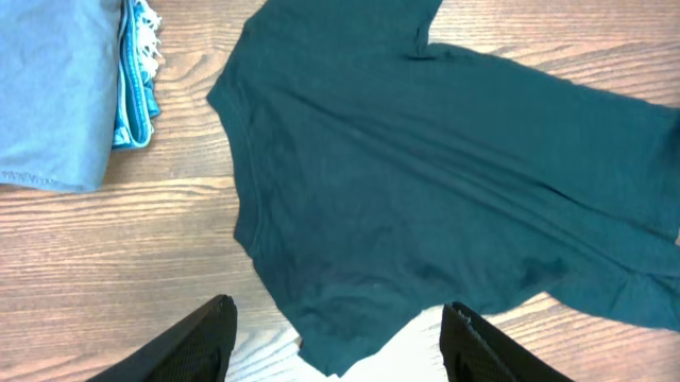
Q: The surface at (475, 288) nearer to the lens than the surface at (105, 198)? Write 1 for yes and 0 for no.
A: 0
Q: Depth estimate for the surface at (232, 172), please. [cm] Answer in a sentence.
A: Measured from the camera, the surface at (232, 172) is 34.6 cm away.
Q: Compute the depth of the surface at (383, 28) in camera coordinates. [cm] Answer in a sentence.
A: The surface at (383, 28) lies at roughly 36.3 cm from the camera.
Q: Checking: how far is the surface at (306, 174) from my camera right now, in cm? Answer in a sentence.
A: Measured from the camera, the surface at (306, 174) is 35.5 cm away.
